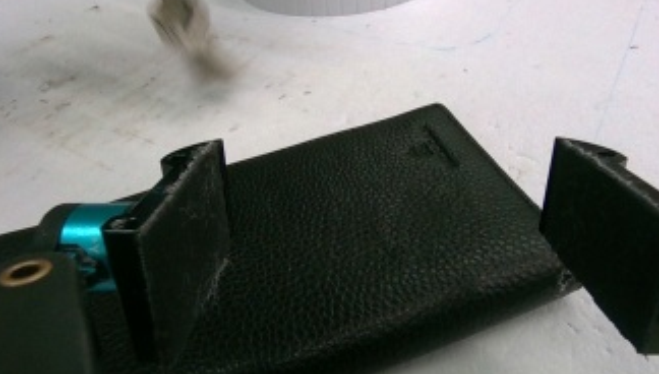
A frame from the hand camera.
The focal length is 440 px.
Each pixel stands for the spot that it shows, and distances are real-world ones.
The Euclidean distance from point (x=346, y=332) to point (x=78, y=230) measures 7 cm.
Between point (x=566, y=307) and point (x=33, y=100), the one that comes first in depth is point (x=566, y=307).
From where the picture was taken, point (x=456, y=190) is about 15 cm away.
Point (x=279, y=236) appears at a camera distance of 15 cm.
